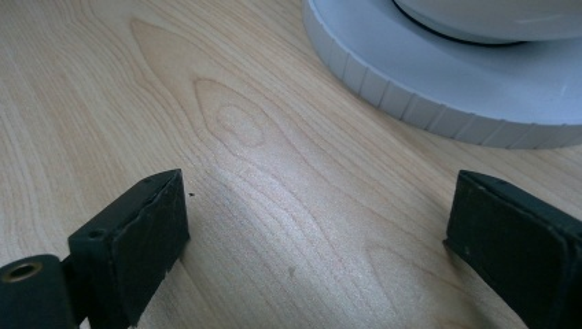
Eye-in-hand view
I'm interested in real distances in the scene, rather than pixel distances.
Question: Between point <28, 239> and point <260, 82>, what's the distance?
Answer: approx. 9.9 cm

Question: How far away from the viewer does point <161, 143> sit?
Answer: approx. 11.4 cm

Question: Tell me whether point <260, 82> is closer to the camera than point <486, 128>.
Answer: no

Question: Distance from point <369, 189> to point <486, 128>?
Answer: approx. 4.7 cm

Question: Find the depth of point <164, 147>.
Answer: approx. 11.3 cm

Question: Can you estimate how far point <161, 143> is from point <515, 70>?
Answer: approx. 13.9 cm

